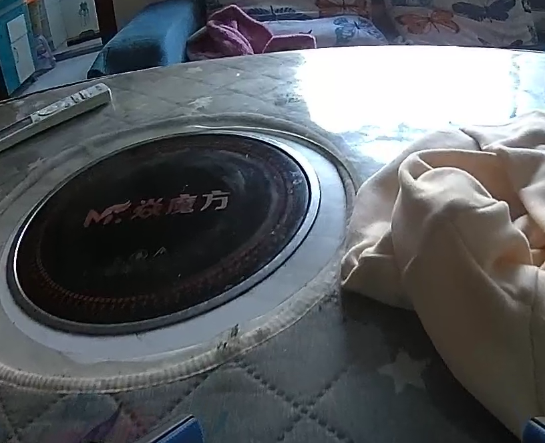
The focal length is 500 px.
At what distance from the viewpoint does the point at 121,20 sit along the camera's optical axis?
6.252 ft

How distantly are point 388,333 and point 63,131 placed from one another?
1.370ft

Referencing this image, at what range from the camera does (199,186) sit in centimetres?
37.1

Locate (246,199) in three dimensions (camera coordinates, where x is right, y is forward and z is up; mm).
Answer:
(-18, 349, 16)

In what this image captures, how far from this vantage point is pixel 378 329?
0.236 m

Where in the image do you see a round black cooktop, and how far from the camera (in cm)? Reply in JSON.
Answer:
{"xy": [160, 231], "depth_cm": 33.1}

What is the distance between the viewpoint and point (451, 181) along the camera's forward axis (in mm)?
221

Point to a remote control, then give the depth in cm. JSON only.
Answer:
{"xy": [50, 117], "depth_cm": 50.4}

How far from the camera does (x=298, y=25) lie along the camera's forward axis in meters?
1.566

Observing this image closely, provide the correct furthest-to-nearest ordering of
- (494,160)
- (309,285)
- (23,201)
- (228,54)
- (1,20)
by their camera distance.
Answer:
(1,20) > (228,54) > (23,201) > (494,160) > (309,285)

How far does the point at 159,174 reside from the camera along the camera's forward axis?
1.294 feet

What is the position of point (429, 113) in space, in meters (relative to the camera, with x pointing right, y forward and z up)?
(0.140, 0.434, 0.103)

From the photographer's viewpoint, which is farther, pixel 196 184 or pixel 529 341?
pixel 196 184

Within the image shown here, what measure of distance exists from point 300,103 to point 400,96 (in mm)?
98

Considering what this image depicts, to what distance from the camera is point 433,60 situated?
0.558m

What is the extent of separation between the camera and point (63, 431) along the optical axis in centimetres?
20.7

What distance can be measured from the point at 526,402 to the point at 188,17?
165.0 centimetres

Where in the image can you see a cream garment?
(541, 258)

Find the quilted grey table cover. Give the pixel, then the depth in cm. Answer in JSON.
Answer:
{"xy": [334, 418], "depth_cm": 19.8}

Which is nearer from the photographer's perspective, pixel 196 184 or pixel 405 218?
pixel 405 218

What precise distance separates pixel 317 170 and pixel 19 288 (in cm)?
23.0
